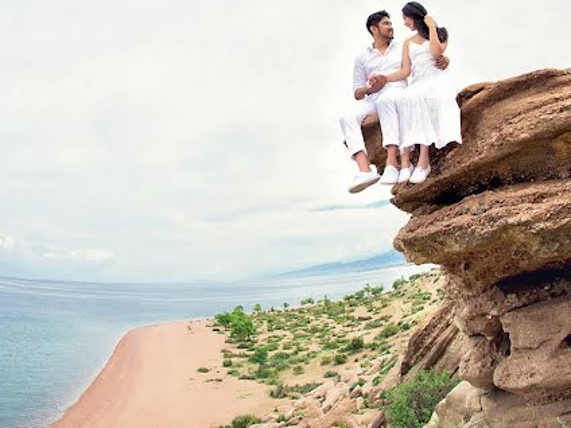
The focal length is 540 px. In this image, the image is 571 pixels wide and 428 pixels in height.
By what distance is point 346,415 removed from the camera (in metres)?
15.1

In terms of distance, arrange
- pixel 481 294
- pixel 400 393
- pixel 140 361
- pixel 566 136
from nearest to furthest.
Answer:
pixel 566 136
pixel 481 294
pixel 400 393
pixel 140 361

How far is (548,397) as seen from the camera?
7.00 m

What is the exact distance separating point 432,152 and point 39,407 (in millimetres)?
27997

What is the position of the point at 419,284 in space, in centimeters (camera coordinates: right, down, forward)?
(979, 497, 3845)

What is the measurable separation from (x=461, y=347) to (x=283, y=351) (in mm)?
19721

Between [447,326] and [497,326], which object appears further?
[447,326]

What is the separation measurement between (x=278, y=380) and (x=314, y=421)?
1201 centimetres

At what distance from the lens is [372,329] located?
29.8m

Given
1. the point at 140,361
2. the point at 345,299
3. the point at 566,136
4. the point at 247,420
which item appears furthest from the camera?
the point at 345,299

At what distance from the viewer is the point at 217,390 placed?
27281 mm

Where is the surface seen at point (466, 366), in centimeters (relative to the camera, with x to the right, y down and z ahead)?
(290, 238, 849)

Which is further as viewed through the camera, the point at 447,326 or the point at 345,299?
the point at 345,299

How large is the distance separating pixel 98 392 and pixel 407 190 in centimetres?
2809

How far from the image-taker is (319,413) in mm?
17630

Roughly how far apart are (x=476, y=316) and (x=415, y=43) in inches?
162

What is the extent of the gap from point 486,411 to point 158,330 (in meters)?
46.8

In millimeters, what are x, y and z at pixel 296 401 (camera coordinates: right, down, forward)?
(633, 7103, 21768)

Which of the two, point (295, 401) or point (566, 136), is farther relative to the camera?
point (295, 401)

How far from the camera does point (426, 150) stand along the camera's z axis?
6936mm

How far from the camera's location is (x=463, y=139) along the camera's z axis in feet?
23.3

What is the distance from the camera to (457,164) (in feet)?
23.2

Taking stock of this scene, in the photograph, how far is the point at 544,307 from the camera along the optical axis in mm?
6913
